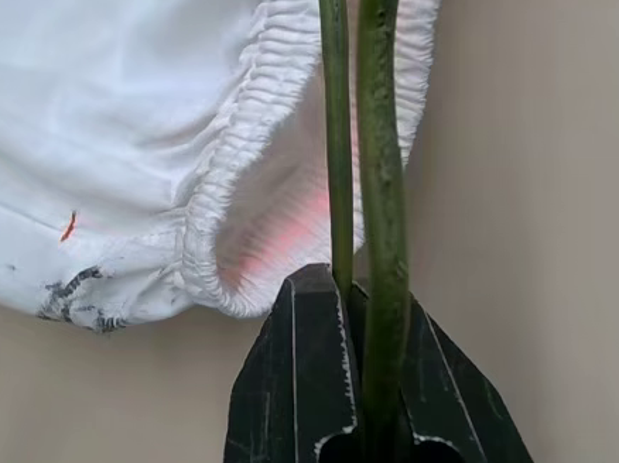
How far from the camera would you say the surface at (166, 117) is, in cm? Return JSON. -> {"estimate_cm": 15.2}
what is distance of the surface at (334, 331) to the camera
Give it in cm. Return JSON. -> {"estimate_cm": 7.0}
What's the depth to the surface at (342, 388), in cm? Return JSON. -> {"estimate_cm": 6.2}
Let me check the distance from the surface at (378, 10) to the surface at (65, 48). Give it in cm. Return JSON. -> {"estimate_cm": 14.1}
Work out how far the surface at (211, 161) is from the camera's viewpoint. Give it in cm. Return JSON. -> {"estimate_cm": 12.8}
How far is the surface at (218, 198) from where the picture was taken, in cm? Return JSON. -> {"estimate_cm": 12.3}
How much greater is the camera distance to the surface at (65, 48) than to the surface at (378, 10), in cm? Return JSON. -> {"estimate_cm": 11.0}
